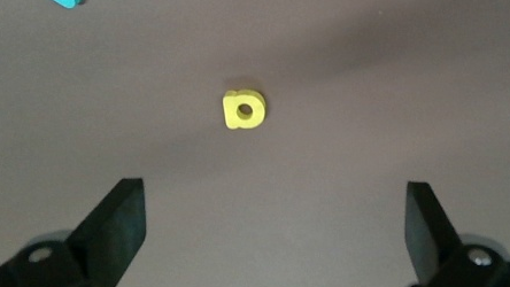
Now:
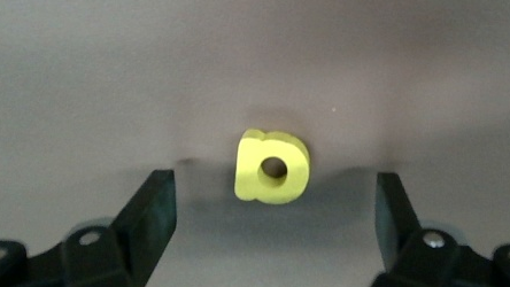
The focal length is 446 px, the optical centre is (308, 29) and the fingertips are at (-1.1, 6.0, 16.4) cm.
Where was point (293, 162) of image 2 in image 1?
[255, 105]
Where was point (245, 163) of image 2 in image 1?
[228, 109]
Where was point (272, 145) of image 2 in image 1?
[242, 97]
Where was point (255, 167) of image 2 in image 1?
[234, 109]
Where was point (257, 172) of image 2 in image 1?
[236, 112]
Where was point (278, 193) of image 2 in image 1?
[251, 121]
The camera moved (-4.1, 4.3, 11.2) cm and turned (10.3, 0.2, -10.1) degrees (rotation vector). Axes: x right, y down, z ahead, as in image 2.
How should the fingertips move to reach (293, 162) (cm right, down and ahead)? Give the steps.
In image 1: (255, 105)
Lens distortion: small
Without the rotation = (255, 105) rotated by (-10.3, -0.2, 10.1) degrees = (231, 179)
Shift in x = 231 − 293 = -62 px
Pixels from centre = 231 − 308 = -77 px
Depth = (focal length × move right − pixels from centre × move ahead) / shift = (446 × (-4.1) − (-77) × 11.2) / (-62) = (-1828.6 − (-862.4)) / (-62) = -966.2 / (-62) = 15.6 cm
Right of the camera = (x − centre x) × depth / focal length = (293 − 308) × 15.6 / 446 = -0.5 cm
Down from the camera = (y − centre y) × depth / focal length = (162 − 29) × 15.6 / 446 = 4.7 cm
Offset = (right, down, depth) − fingertips = (-0.5, 4.7, 15.6) − (-1.1, 6.0, 16.4) = (0.6, -1.3, -0.8) cm
Between the fingers? maybe
